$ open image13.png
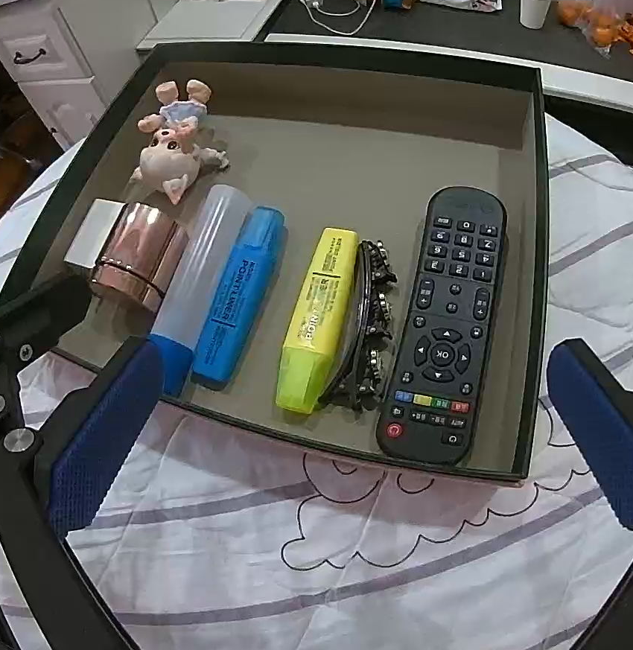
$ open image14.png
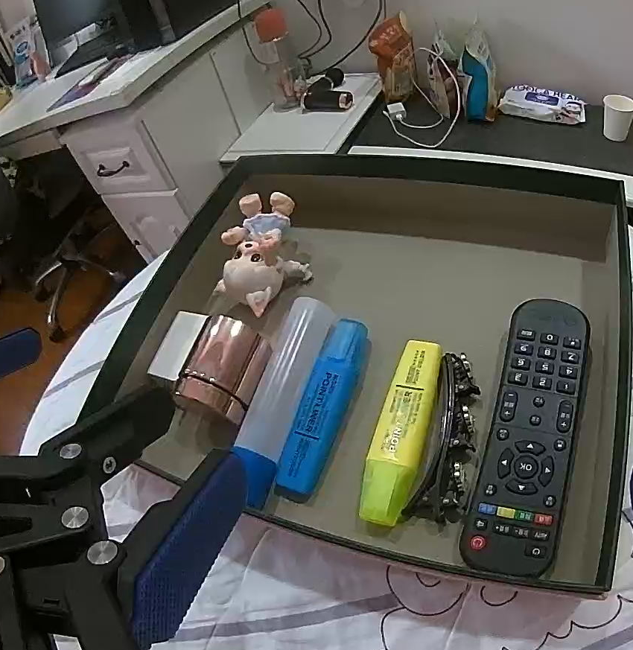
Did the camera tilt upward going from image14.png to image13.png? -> no
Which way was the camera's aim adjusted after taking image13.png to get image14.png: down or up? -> up
